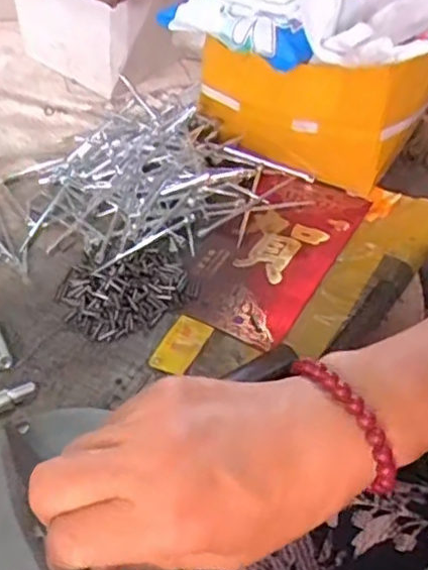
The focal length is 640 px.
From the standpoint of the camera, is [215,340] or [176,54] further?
[176,54]

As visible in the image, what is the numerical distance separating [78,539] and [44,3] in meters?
0.487

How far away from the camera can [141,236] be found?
47.0 cm

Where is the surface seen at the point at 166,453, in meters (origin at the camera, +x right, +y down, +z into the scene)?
(-0.019, 0.066, 0.245)

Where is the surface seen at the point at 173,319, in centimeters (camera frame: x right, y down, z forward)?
(-2.7, 2.3, 41.8)

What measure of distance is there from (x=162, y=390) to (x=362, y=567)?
26.7cm

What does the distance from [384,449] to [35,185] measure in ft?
1.140

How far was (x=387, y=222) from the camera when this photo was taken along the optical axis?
1.597 feet

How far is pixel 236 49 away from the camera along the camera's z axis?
440mm

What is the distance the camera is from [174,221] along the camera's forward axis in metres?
0.475

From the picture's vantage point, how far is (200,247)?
46.6 centimetres

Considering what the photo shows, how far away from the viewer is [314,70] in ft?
1.440

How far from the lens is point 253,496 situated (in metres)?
0.242

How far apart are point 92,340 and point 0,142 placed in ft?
0.728

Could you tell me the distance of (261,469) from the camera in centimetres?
24.7

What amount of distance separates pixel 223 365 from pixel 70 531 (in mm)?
176

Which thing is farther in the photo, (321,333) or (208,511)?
(321,333)

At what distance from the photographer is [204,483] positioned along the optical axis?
0.792 ft

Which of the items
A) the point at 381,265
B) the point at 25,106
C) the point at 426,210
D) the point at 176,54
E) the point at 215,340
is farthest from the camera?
the point at 176,54

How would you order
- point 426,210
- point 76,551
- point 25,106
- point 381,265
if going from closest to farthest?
point 76,551
point 381,265
point 426,210
point 25,106

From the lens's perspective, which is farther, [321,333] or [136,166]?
[136,166]

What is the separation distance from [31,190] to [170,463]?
31.7 centimetres

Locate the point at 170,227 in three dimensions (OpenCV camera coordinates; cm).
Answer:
(-3.2, -4.1, 47.2)
